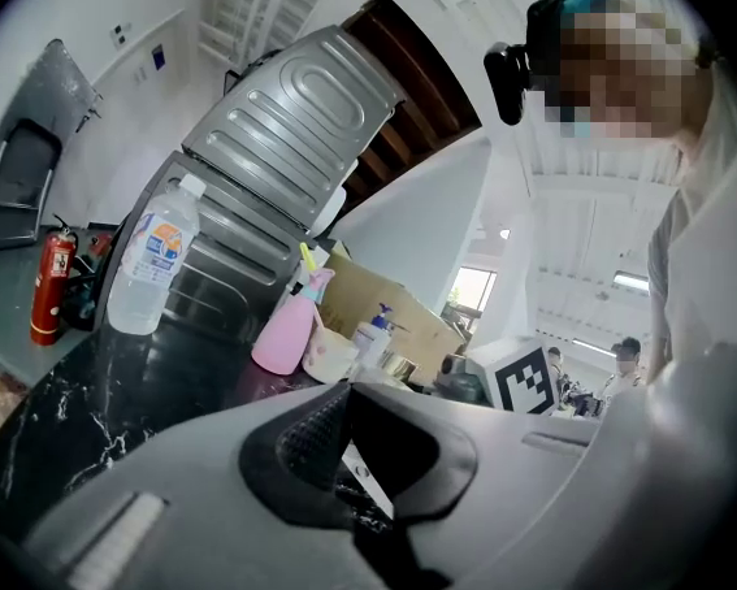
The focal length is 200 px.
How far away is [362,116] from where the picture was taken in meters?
0.596

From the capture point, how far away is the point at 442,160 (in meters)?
1.570

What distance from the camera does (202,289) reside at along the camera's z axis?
0.451 meters

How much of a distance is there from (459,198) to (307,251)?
53.84 inches

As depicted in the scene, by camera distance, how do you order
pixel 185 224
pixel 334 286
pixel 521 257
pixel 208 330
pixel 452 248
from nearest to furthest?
pixel 185 224 < pixel 208 330 < pixel 334 286 < pixel 452 248 < pixel 521 257

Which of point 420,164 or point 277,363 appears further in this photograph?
point 420,164

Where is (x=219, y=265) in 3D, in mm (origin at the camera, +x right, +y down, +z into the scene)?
(-429, -83, 468)

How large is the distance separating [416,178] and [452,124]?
60.0 centimetres

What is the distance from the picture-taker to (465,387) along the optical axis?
0.149 metres

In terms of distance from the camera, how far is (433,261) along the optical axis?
4.135ft

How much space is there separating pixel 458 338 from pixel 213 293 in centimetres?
95.1

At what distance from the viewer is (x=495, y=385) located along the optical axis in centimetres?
12.6

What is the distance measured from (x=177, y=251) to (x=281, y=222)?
0.430 metres

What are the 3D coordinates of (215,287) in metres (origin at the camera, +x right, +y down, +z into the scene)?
(-0.447, -0.018, 0.474)

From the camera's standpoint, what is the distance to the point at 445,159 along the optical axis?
1.550 m

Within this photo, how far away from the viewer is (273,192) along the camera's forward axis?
50.9 centimetres

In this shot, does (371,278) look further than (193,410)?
Yes

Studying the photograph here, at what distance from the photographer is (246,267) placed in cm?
52.0

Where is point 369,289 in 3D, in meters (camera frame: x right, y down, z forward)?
(0.005, -0.020, 0.649)

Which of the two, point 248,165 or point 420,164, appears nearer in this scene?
point 248,165

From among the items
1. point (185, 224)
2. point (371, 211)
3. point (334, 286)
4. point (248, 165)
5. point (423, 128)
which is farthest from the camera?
point (371, 211)

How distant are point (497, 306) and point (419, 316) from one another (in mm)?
1436

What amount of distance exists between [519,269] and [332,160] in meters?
1.862
